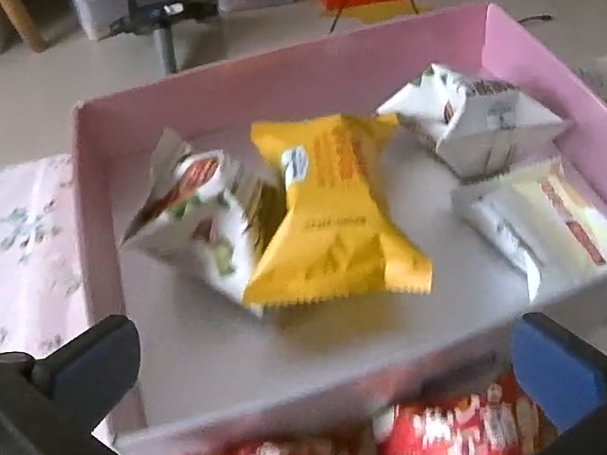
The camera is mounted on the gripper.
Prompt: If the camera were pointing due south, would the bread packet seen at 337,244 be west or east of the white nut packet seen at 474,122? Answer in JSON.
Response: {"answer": "east"}

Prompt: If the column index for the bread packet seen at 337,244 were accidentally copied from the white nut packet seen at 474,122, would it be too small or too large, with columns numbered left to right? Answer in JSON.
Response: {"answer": "too large"}

